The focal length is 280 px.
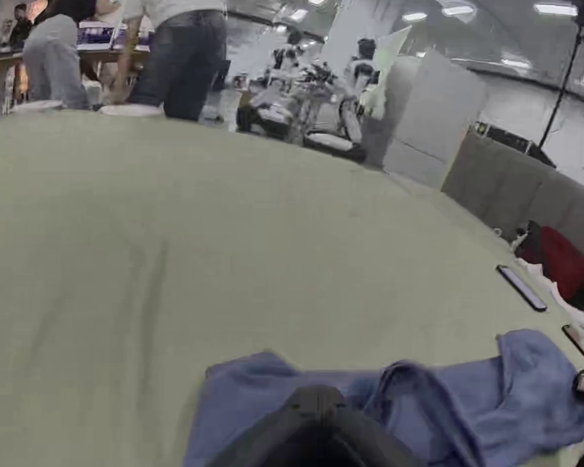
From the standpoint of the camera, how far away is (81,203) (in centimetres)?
30.3

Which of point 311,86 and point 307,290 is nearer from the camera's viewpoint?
point 307,290

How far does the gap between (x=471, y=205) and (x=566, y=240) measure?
1.627ft

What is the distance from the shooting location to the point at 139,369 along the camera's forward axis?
155 mm

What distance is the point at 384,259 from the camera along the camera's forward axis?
0.410 m

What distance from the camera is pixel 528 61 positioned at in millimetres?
4909

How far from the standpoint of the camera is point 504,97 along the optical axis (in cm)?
549.7

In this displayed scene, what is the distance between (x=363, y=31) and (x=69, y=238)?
6.324m

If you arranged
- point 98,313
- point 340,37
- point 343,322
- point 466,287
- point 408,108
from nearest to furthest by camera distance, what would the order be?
point 98,313, point 343,322, point 466,287, point 408,108, point 340,37

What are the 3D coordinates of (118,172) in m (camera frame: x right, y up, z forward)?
(-0.287, 0.107, 0.415)

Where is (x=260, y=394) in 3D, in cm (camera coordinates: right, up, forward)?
(-2.0, -9.1, 14.3)

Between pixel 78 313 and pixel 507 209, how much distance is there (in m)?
1.236

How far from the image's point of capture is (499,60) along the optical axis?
5790mm

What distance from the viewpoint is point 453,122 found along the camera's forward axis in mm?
2897

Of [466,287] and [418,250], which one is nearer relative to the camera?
[466,287]

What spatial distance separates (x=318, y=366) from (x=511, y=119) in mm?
7977

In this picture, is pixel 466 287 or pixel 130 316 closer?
pixel 130 316

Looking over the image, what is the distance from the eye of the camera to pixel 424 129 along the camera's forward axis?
295.8 cm

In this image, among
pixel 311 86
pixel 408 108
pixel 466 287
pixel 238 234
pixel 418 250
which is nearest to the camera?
pixel 238 234

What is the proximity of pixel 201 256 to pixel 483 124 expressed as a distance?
16.723 ft

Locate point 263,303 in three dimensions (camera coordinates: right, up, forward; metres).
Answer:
(-0.026, -0.063, 0.250)

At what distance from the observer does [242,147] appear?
773 mm

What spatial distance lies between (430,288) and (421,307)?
65mm
